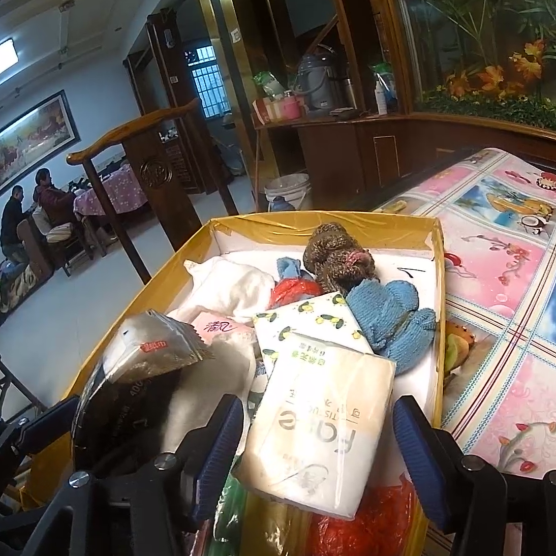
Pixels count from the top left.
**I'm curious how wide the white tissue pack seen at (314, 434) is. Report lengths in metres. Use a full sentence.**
The width of the white tissue pack seen at (314, 434) is 0.046m.

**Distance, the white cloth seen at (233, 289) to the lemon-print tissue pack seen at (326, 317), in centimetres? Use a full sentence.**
The real-world distance between the white cloth seen at (233, 289) and the lemon-print tissue pack seen at (326, 317) is approximately 9.4cm.

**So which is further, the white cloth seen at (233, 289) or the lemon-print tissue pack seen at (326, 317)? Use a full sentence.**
Of the two, the white cloth seen at (233, 289) and the lemon-print tissue pack seen at (326, 317), the farther is the white cloth.

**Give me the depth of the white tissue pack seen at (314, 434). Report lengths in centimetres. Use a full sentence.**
Seen from the camera, the white tissue pack seen at (314, 434) lies at a depth of 10.5cm.

